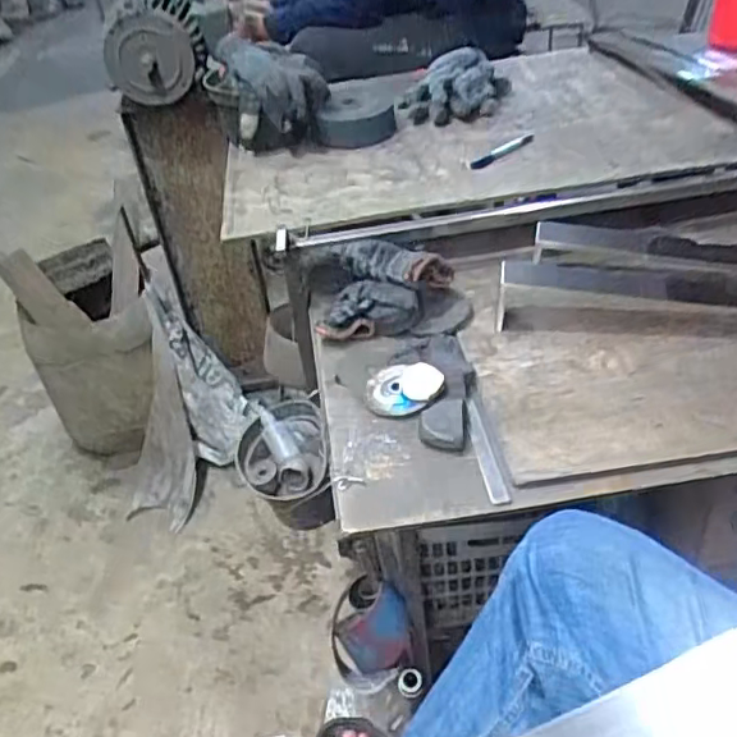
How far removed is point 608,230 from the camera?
38.52 inches

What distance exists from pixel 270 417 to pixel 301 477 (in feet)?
0.382

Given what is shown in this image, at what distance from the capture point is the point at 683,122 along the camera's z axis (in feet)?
3.839

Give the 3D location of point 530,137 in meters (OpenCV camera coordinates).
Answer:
(0.256, -0.365, 1.132)

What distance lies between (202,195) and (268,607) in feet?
2.849

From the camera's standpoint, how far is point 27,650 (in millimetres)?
1361

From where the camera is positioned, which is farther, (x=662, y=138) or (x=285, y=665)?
(x=285, y=665)

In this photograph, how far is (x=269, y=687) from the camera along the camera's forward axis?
1259mm

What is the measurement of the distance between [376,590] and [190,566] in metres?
0.686

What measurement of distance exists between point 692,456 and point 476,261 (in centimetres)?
41.9

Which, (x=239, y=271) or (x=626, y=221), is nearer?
(x=626, y=221)

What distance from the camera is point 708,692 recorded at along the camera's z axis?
0.254 m

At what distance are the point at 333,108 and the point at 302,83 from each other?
7.4 centimetres

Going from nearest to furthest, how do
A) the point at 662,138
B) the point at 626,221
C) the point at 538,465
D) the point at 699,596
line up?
the point at 699,596 → the point at 538,465 → the point at 626,221 → the point at 662,138

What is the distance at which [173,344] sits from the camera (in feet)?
5.175

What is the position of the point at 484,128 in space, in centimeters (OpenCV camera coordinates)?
(18.9, -39.2, 117.1)

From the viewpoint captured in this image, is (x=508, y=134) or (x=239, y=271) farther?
(x=239, y=271)

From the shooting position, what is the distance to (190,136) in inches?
55.38

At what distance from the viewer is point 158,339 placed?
1.550 meters

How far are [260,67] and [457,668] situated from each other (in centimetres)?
88.5

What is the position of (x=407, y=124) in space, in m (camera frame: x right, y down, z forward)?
(0.067, -0.417, 1.226)

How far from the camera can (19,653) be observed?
1.357 meters

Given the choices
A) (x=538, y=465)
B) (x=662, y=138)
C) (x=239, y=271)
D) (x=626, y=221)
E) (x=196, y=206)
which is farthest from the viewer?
(x=239, y=271)
